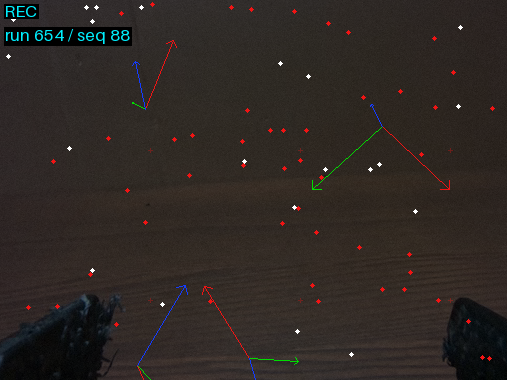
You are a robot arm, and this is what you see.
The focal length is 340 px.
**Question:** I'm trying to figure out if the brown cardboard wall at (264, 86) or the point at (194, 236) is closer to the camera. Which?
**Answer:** In the depth comparison of the brown cardboard wall at (264, 86) and the point at (194, 236), the closer one is the point at (194, 236).

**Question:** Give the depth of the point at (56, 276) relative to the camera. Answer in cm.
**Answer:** The camera sees the point at (56, 276) at a depth of 43 centimetres.

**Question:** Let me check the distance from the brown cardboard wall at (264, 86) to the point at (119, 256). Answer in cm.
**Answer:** Going straight from the brown cardboard wall at (264, 86) to the point at (119, 256) covers 34 centimetres.

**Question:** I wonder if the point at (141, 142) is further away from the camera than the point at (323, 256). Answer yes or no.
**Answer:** Yes

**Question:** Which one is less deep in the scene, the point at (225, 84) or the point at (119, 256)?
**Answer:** In this photo, of the point at (225, 84) and the point at (119, 256), the one closer to the camera is the point at (119, 256).

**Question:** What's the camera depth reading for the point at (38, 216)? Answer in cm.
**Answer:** The point at (38, 216) lies at roughly 58 centimetres from the camera.

